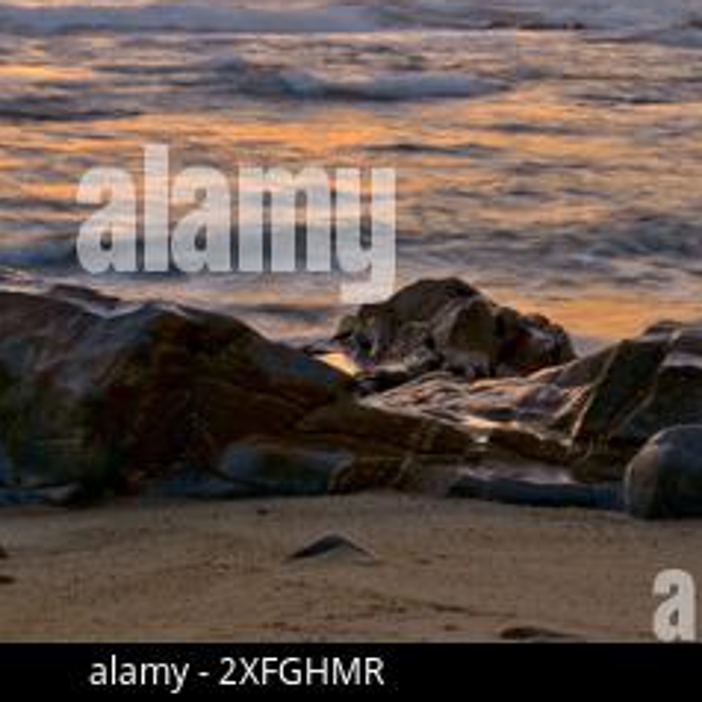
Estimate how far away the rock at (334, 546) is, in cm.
475.4
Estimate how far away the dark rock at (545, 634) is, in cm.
370.7
